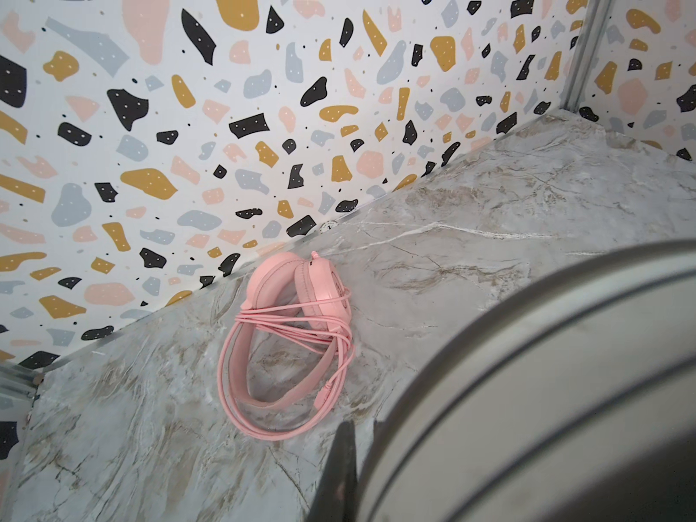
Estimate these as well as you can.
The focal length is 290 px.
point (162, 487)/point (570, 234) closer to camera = point (162, 487)
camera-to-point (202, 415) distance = 15.9 inches
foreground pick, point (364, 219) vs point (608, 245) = point (608, 245)
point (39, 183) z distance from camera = 15.7 inches
